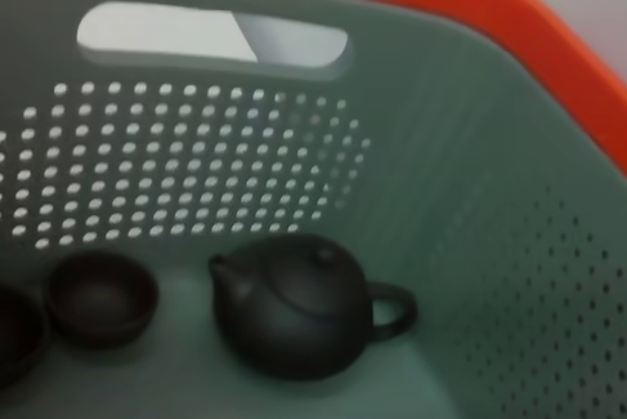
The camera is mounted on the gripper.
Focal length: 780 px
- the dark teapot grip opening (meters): 0.074
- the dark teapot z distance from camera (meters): 0.362
